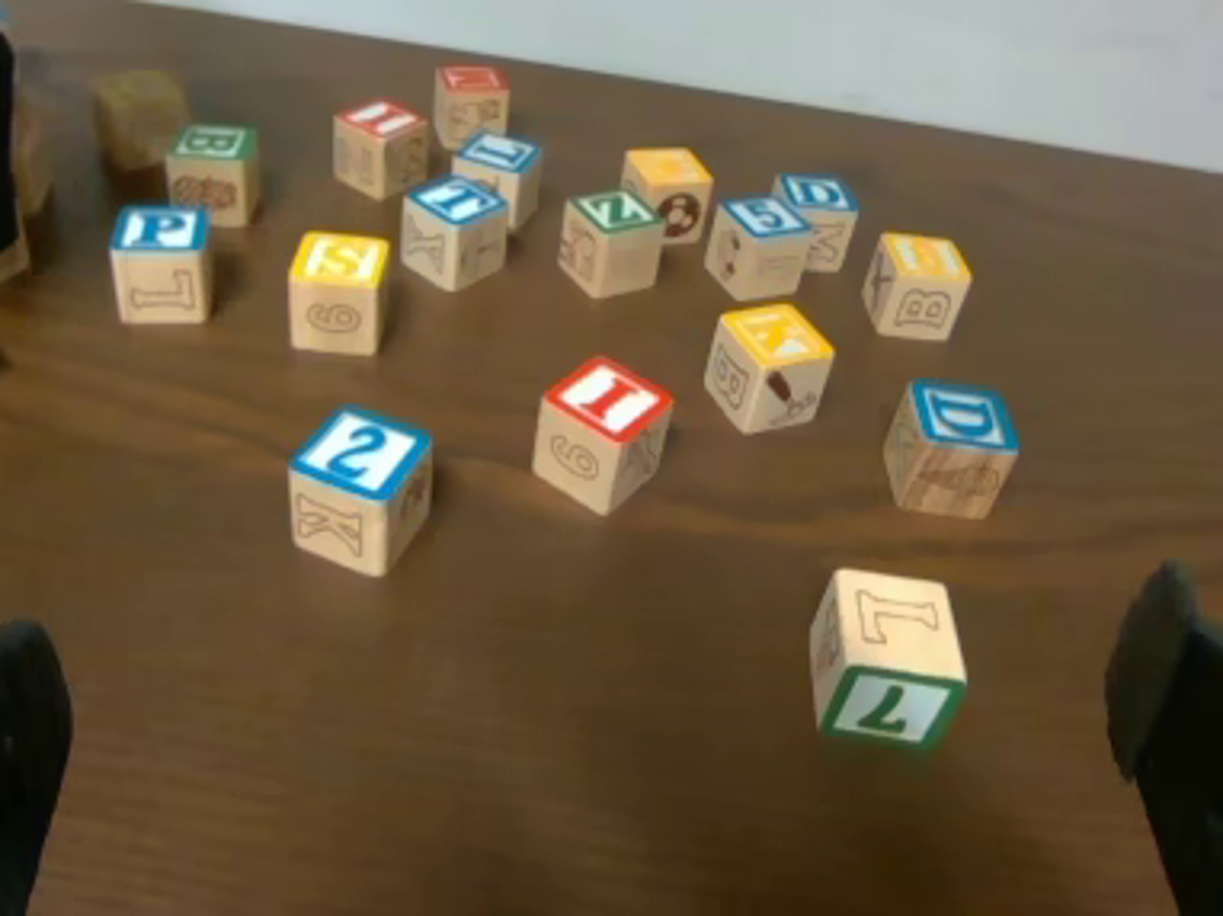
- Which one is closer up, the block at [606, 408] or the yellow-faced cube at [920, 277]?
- the block
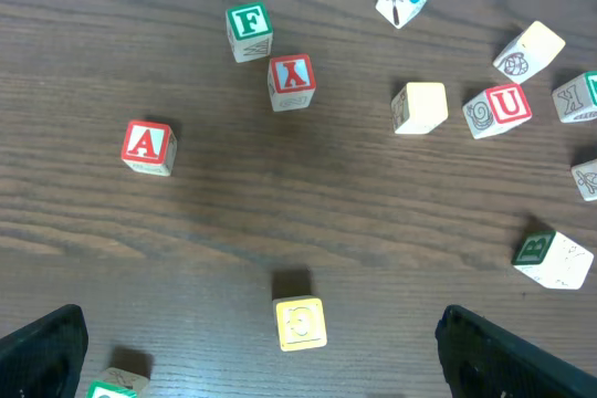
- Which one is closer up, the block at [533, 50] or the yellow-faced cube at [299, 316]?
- the yellow-faced cube
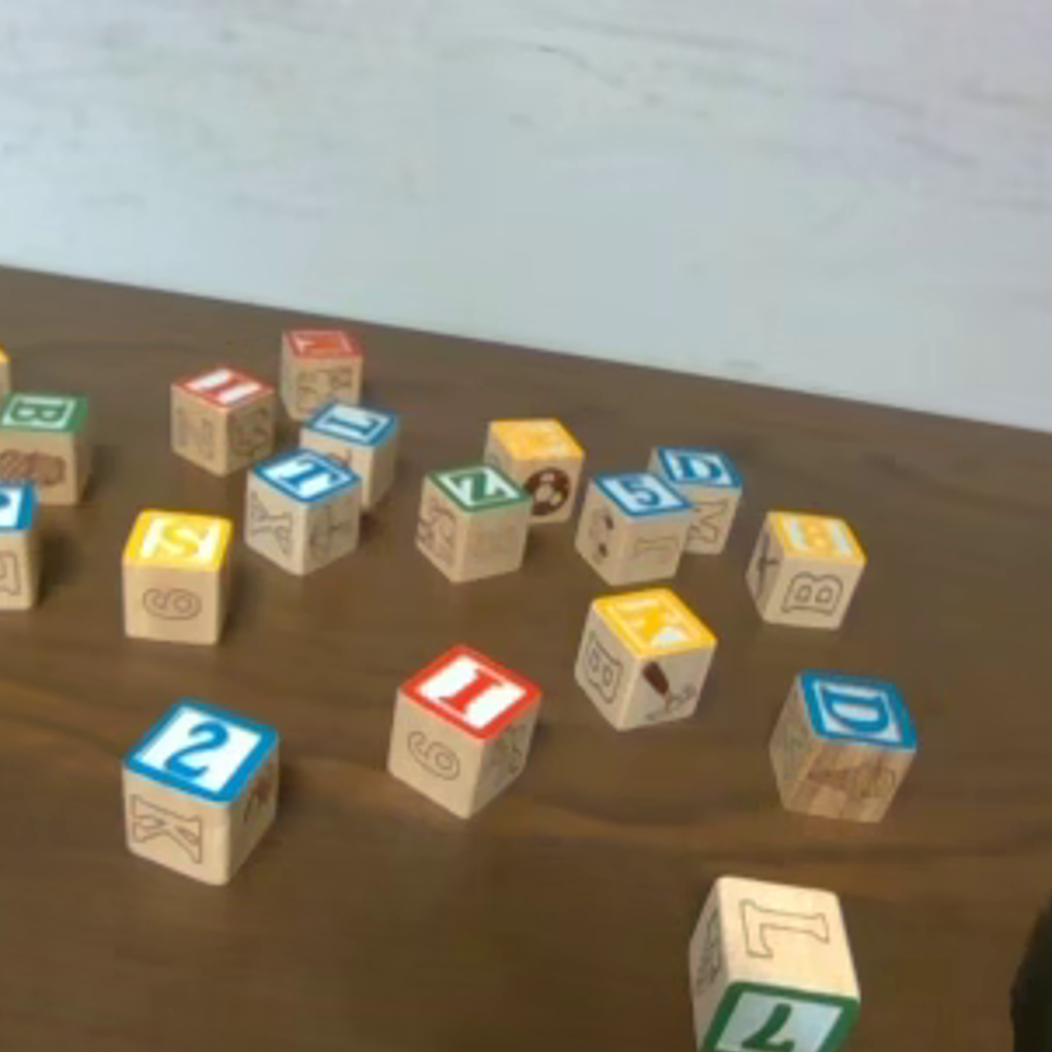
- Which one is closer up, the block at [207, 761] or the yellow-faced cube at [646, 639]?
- the block
